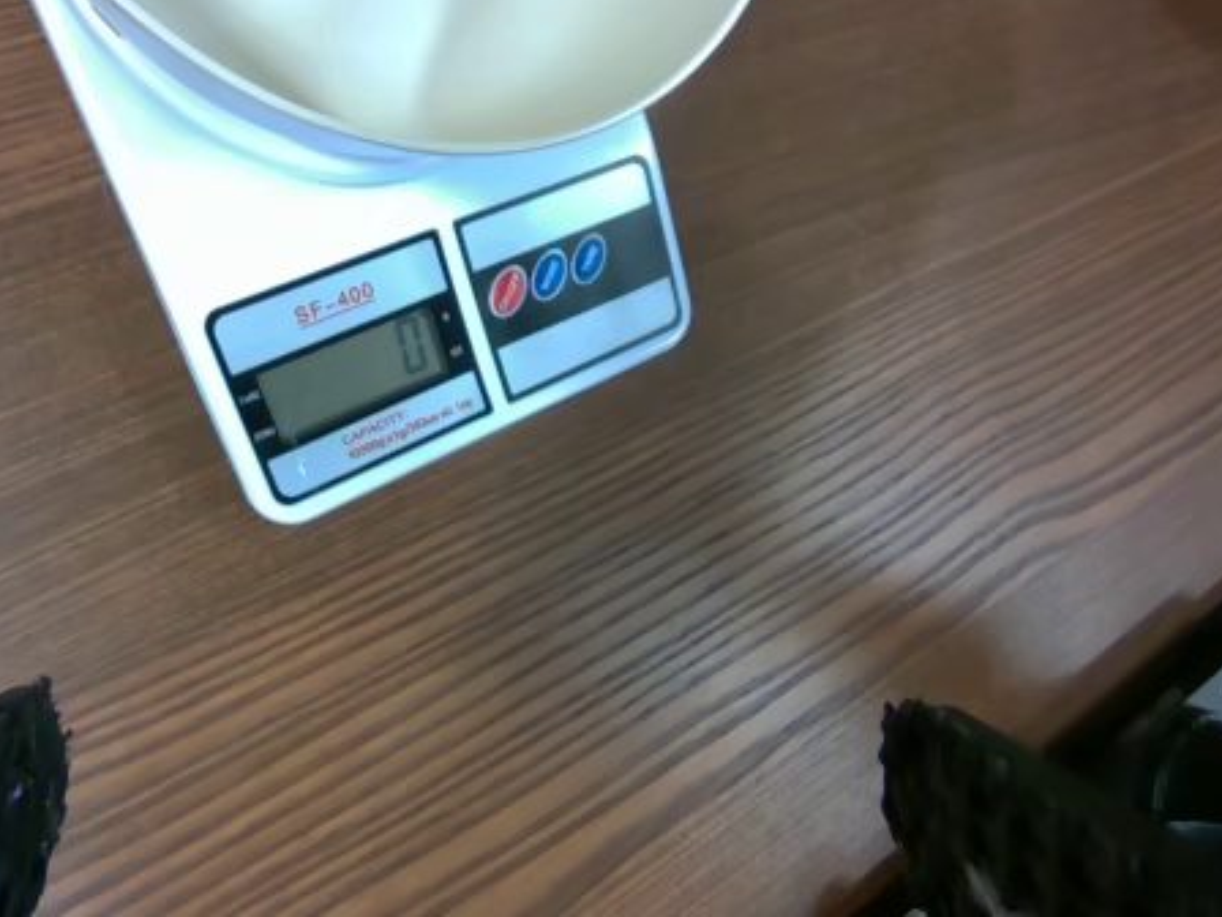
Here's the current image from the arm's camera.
Operator: For my lab report, what is the width of the display at x=380, y=361? Report lengths in centimetres. Tell me briefly.
Robot: Approximately 2.0 cm.
Operator: So how long's the display at x=380, y=361? Report lengths in centimetres. Answer in a sentence.
Robot: It's about 5.0 cm long.
Operator: How far does the scale at x=405, y=298 sit from the display at x=380, y=361? Report lengths in centimetres. Answer in a sentence.
Robot: It's about 1.8 cm.
